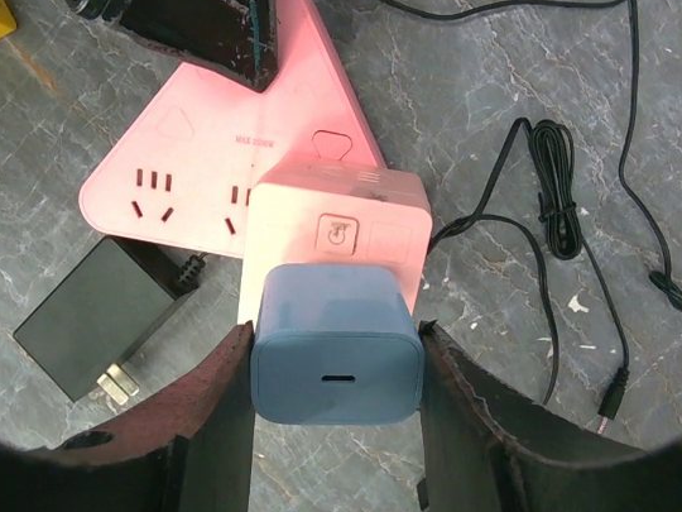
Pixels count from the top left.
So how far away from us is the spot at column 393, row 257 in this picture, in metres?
The spot at column 393, row 257 sits about 0.173 metres away.
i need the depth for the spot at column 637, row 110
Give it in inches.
Around 10.1 inches.
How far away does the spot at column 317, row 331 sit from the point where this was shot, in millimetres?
Its depth is about 127 millimetres.
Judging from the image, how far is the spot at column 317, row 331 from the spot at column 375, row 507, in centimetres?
My estimate is 19.9 centimetres.
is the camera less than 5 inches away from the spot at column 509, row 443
Yes
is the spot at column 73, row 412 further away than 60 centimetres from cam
No
